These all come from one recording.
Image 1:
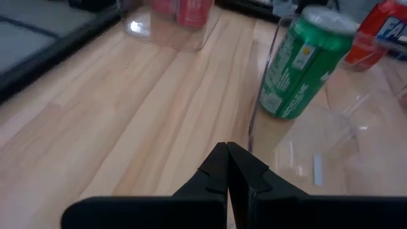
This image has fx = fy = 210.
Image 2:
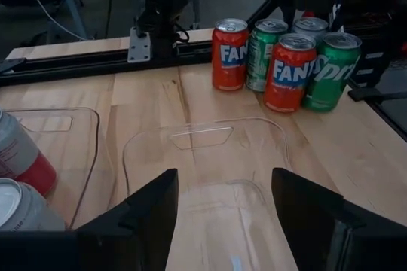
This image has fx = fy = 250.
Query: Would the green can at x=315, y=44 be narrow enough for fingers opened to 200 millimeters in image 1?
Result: Yes
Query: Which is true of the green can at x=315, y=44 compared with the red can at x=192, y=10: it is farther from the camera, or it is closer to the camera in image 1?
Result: Closer
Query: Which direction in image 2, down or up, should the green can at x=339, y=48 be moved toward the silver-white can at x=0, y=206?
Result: Down
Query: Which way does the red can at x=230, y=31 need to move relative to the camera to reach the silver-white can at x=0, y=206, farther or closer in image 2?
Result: Closer
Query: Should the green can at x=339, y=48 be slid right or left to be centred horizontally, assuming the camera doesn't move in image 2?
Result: Left
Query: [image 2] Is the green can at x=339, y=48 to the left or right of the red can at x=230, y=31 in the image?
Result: Right
